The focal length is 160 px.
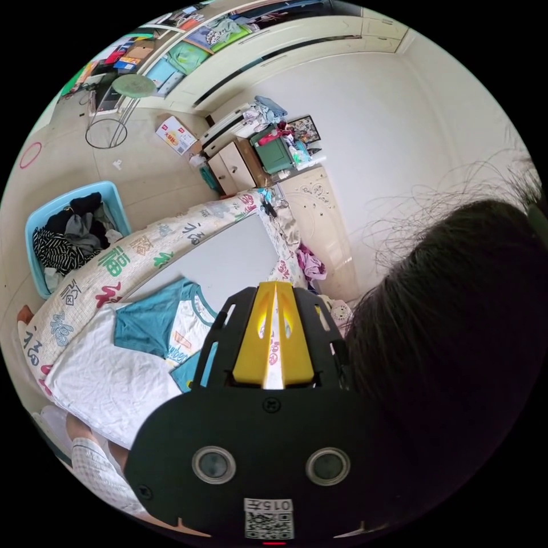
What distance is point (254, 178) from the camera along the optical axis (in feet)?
4.074

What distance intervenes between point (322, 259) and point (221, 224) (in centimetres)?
148.4

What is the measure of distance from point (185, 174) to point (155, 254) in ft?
3.694

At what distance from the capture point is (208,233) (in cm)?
72.8

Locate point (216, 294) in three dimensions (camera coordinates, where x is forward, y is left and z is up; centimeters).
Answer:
(68.7, 26.5, -6.6)

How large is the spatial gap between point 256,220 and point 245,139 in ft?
3.009

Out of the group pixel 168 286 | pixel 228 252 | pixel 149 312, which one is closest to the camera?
pixel 149 312

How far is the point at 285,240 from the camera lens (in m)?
1.522

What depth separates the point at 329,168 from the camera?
141.5 centimetres

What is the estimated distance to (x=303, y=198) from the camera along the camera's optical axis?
163.0 centimetres

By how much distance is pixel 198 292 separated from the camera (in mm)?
595

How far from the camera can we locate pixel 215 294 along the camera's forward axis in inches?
26.78

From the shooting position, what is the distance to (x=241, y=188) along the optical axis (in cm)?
130.0

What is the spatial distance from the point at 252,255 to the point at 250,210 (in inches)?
14.31

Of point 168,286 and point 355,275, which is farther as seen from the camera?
point 355,275

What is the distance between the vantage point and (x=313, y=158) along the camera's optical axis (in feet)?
4.351

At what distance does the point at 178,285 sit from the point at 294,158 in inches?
56.43

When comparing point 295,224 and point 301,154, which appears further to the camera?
point 295,224

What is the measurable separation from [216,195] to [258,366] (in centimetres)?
173.2

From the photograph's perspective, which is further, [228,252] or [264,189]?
[264,189]

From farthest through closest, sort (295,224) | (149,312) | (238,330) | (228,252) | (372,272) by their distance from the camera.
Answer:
(372,272) → (295,224) → (228,252) → (149,312) → (238,330)

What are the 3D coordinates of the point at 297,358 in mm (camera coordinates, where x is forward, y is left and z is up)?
(68, -10, -36)

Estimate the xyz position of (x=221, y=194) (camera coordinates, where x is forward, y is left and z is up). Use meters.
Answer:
(1.466, 0.558, 0.873)
